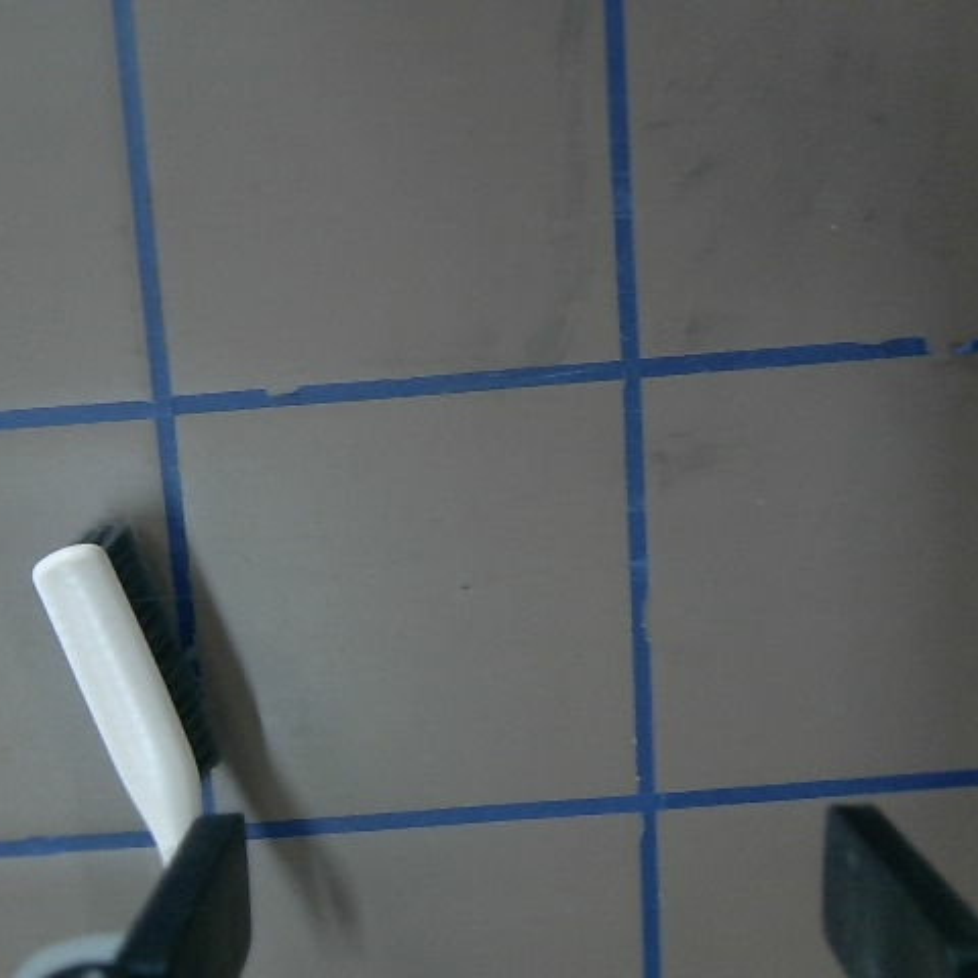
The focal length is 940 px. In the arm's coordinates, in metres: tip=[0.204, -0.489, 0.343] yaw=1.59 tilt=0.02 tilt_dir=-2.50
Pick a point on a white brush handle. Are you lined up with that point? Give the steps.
White brush handle: at (78, 585)
Where the gripper would land: (493, 548)
Gap right in the picture ~ -0.198 m
Gap up in the picture ~ -0.007 m
Picture right, in the arm's axes = (cos(yaw), sin(yaw)) = (cos(1.59), sin(1.59)) = (-0.019, 1.000)
Picture up, in the arm's axes = (-sin(yaw), cos(yaw)) = (-1.000, -0.019)
Move = gap right * picture right + gap up * picture up = -0.198 * (-0.019, 1.000) + (-0.007) * (-1.000, -0.019) = (0.011, -0.198) m
Goal = tip + move = (0.204, -0.489) + (0.011, -0.198) = (0.215, -0.687) m
Distance to move = sqrt(0.011**2 + (-0.198)**2) = 0.198 m
Lined up (within 0.02 m)? 0.198 >= 0.02, so no
